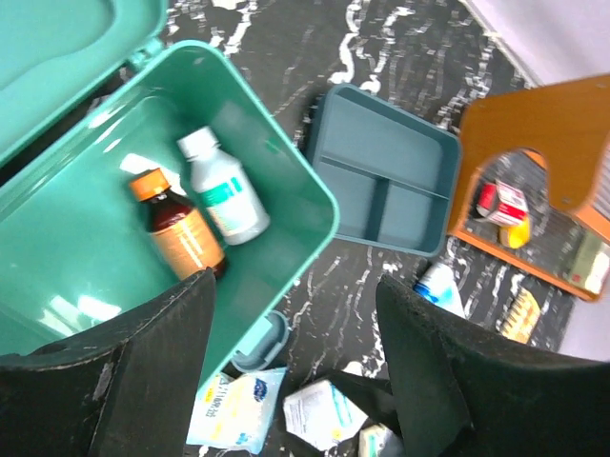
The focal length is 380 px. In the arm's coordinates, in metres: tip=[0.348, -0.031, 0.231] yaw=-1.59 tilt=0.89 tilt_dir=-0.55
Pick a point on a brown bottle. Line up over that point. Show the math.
Brown bottle: pixel (187, 243)
Spot straight below the gripper: (183, 230)
Offset right in the picture ≈ 0.003 m
Offset up in the picture ≈ -0.010 m
Picture right, in the arm's axes = (cos(yaw), sin(yaw)) = (cos(-1.59), sin(-1.59)) = (-0.019, -1.000)
Picture up, in the arm's axes = (-sin(yaw), cos(yaw)) = (1.000, -0.019)
Move = offset right × picture right + offset up × picture up = 0.003 × (-0.019, -1.000) + (-0.010) × (1.000, -0.019) = (-0.010, -0.003) m
New position = tip + move = (0.348, -0.031) + (-0.010, -0.003) = (0.338, -0.034) m
Length of the move = √((-0.010)² + (-0.003)²) = 0.010 m
Already lined up (within 0.02 m)? 0.010 < 0.02, so yes
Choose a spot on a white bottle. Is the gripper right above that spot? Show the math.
White bottle: pixel (219, 180)
Spot straight below the gripper: (183, 230)
Offset right in the picture ≈ 0.030 m
Offset up in the picture ≈ 0.039 m
Picture right, in the arm's axes = (cos(yaw), sin(yaw)) = (cos(-1.59), sin(-1.59)) = (-0.019, -1.000)
Picture up, in the arm's axes = (-sin(yaw), cos(yaw)) = (1.000, -0.019)
Move = offset right × picture right + offset up × picture up = 0.030 × (-0.019, -1.000) + 0.039 × (1.000, -0.019) = (0.038, -0.031) m
New position = tip + move = (0.348, -0.031) + (0.038, -0.031) = (0.386, -0.062) m
Length of the move = √(0.038² + (-0.031)²) = 0.049 m
Lined up (within 0.02 m)? 0.049 ≥ 0.02, so no
